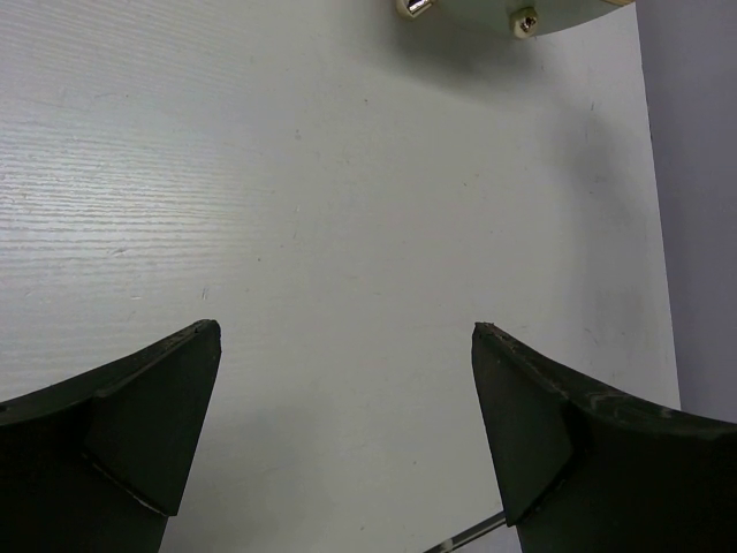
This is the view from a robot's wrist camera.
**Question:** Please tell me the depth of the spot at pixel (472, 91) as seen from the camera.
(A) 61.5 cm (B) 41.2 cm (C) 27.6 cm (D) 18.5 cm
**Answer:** (B)

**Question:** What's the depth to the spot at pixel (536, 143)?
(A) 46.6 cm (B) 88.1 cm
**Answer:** (A)

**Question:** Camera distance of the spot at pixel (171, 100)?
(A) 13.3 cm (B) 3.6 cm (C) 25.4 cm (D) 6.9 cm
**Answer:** (C)

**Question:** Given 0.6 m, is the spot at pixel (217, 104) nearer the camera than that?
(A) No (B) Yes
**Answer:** (B)

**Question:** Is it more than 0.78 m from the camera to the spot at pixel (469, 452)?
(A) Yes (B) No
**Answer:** (B)

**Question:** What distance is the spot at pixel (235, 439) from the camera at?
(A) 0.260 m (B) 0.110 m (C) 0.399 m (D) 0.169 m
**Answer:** (A)

